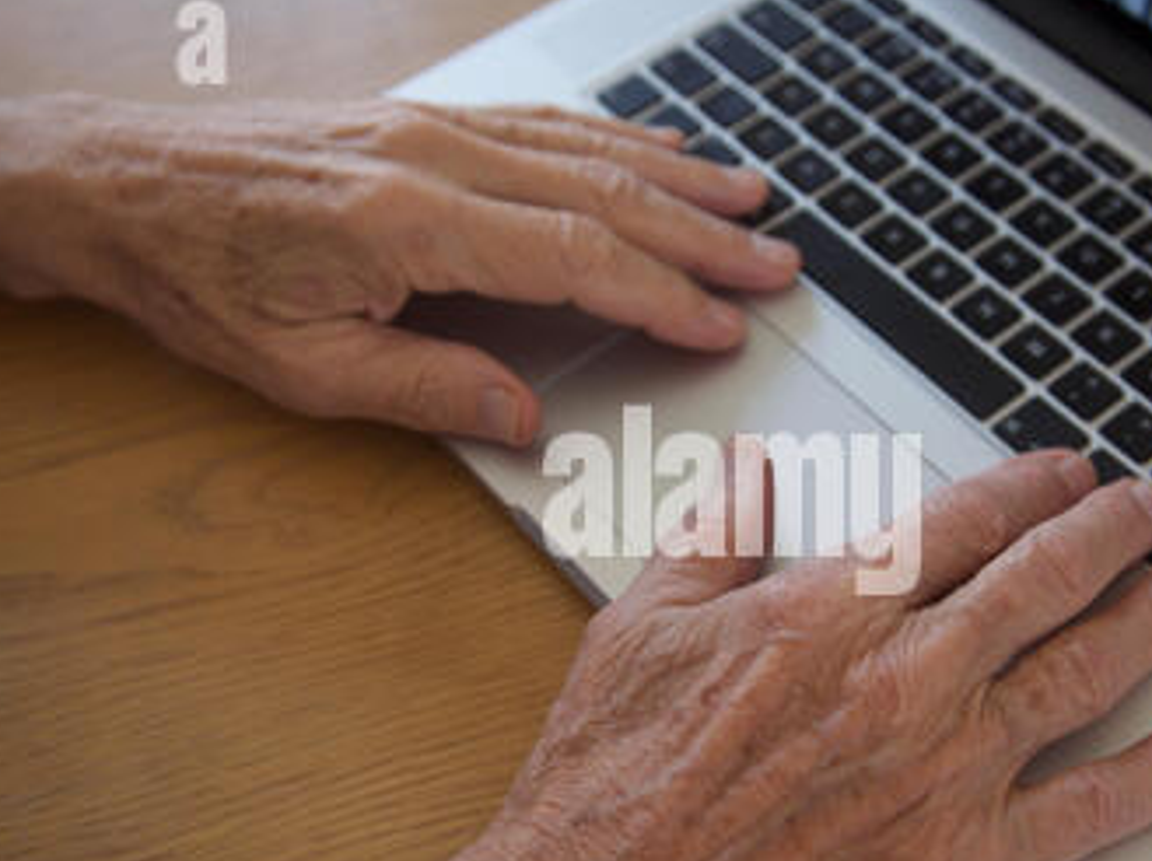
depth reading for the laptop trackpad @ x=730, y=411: 54.9 cm
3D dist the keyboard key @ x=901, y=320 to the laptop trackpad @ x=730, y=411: 5.1 cm
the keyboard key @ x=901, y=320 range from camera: 55.4 cm
